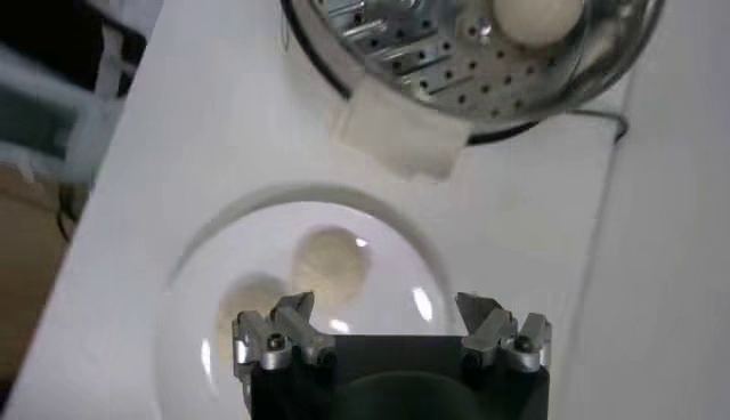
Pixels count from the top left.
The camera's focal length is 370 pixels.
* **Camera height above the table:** 43.7 cm
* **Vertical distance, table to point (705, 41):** 8.9 cm
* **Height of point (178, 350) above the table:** 1.8 cm
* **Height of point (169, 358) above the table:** 1.9 cm
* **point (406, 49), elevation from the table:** 14.9 cm
